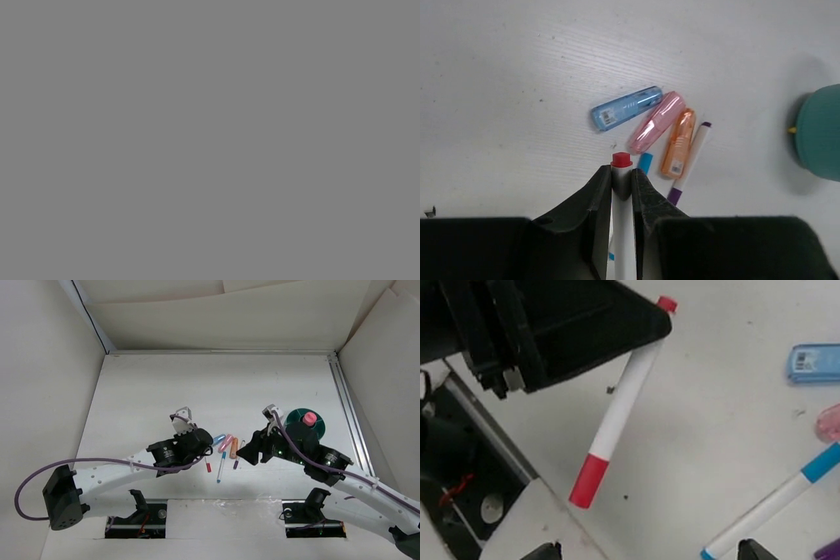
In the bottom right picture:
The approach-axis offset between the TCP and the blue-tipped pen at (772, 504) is 13 cm.
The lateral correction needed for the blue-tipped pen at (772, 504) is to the right.
